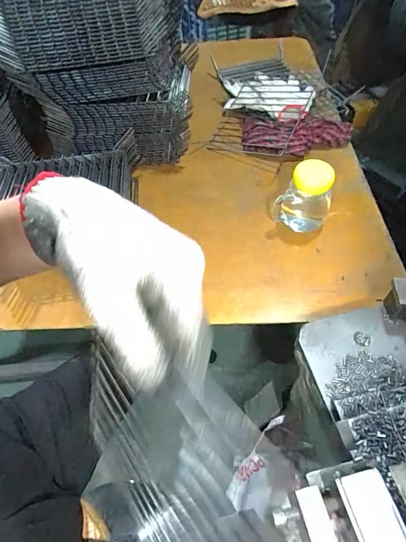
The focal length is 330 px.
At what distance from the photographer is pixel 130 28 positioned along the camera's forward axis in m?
0.56

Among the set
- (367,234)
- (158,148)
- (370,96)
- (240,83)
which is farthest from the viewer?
(370,96)

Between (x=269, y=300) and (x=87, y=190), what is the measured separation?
391 millimetres

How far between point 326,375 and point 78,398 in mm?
340

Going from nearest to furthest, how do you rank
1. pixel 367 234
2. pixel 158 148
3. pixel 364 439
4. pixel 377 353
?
1. pixel 364 439
2. pixel 377 353
3. pixel 367 234
4. pixel 158 148

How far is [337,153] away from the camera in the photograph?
731 millimetres

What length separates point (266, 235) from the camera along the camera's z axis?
2.015 feet

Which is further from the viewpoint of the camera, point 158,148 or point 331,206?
point 158,148

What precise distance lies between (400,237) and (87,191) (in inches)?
53.36

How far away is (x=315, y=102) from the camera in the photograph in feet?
2.54

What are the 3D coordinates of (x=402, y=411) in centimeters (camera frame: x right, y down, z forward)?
(20.1, 14.2, 33.2)

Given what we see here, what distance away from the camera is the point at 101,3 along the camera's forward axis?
1.791 ft

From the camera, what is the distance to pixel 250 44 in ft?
3.60

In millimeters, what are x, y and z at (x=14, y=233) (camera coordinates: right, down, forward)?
(-127, -25, 223)

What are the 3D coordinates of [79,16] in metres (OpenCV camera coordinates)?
(-0.206, -0.424, 0.553)

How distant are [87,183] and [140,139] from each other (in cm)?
57.9

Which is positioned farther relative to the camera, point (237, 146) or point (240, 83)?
point (240, 83)

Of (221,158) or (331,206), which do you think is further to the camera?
(221,158)

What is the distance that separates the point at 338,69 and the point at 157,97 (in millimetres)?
1759

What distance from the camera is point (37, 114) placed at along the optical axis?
0.83m

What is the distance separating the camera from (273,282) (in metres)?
0.55

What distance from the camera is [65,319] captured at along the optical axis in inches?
20.97
